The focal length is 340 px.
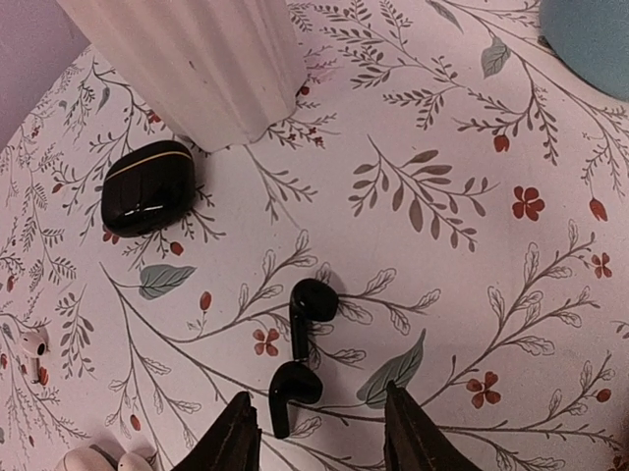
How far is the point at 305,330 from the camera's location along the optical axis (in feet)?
0.405

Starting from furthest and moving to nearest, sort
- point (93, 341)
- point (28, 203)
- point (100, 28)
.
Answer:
point (28, 203) → point (93, 341) → point (100, 28)

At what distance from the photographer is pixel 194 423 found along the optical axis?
4.76 inches

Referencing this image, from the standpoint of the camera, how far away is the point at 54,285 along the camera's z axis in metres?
0.160

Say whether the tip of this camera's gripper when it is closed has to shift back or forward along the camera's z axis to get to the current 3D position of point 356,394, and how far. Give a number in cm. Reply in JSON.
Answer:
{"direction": "forward", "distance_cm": 2.1}

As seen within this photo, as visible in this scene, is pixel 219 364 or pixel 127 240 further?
pixel 127 240

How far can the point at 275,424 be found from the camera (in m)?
0.111

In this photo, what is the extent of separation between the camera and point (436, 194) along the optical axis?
134 millimetres

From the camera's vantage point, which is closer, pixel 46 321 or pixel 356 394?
pixel 356 394

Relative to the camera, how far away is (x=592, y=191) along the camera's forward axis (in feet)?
0.391

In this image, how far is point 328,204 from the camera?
5.59 inches

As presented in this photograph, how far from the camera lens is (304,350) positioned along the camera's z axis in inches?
4.78

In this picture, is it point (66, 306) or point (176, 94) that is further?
point (66, 306)

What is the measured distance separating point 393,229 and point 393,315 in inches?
1.36

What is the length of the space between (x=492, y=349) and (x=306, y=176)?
0.107 m

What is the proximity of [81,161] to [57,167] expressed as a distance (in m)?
0.031

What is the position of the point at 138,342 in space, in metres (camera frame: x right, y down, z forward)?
(-0.084, 0.052, 0.138)

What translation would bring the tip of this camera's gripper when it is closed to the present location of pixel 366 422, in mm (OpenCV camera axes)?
(17, 18, 17)

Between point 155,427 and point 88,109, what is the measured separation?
0.755 ft

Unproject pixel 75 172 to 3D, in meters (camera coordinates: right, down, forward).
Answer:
(-0.165, -0.042, 0.187)

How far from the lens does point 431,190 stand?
0.443 feet

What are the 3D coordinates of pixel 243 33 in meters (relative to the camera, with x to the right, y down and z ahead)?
(-0.027, -0.075, 0.109)

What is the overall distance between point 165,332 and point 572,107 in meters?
0.234

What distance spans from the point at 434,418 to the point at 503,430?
0.029 m

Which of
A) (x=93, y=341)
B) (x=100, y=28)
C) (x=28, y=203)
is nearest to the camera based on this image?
(x=100, y=28)

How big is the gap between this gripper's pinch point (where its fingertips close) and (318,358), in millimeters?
29

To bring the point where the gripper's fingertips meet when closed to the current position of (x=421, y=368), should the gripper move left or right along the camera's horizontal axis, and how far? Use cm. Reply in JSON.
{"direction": "right", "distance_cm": 3.8}
